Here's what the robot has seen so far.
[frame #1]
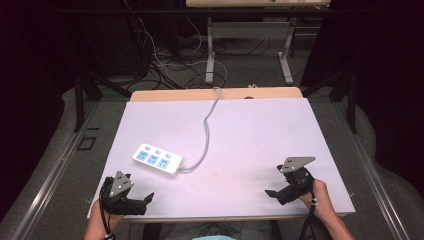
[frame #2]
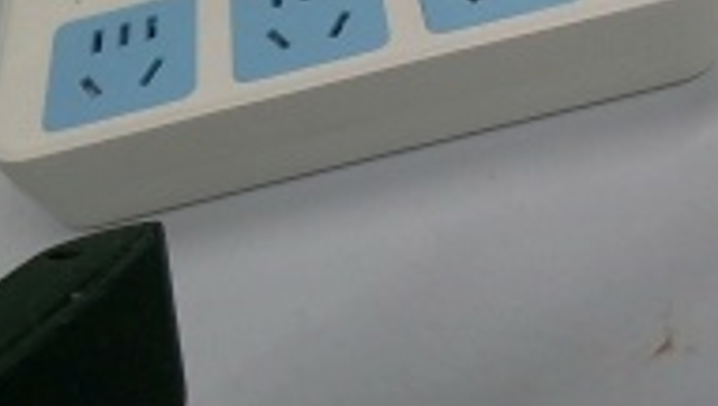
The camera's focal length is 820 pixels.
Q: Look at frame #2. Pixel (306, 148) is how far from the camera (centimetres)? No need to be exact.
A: 19 cm.
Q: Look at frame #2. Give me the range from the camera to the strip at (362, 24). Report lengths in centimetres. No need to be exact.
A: 18 cm.
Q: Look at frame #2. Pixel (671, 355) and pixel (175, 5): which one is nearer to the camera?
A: Pixel (671, 355).
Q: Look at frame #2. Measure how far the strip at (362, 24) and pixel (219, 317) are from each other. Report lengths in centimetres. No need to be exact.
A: 7 cm.
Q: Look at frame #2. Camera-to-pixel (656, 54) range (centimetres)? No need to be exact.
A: 17 cm.
